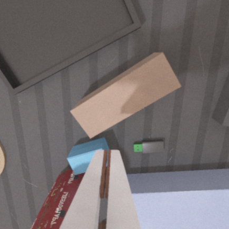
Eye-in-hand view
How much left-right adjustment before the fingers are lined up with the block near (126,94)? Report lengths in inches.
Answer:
Right: 0.7in.
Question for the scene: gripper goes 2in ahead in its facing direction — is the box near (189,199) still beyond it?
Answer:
No.
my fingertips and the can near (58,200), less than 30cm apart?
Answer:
Yes.
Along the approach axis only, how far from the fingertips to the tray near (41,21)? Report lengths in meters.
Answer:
0.106m.
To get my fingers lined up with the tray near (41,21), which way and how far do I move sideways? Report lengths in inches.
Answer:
Left: 3.3in.
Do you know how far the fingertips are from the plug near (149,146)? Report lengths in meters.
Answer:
0.107m.
